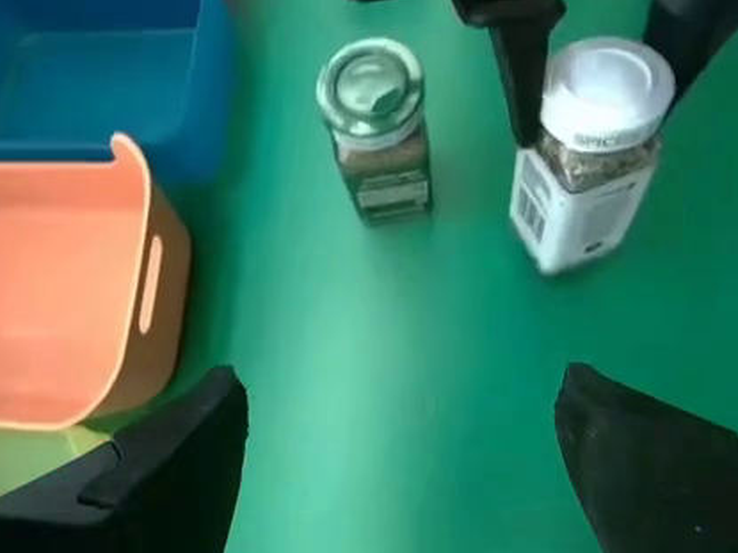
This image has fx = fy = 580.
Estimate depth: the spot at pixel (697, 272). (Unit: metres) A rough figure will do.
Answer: Its depth is about 0.31 m.
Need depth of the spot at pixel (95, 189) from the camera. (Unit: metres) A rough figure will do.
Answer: It's about 0.33 m away.
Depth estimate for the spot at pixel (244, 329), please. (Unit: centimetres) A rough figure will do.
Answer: Approximately 33 cm.
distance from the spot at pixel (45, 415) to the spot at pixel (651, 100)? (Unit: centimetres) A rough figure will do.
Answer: Approximately 31 cm.
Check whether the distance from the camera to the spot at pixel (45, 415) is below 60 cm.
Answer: Yep.
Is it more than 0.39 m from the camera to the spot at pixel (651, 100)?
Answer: Nope.
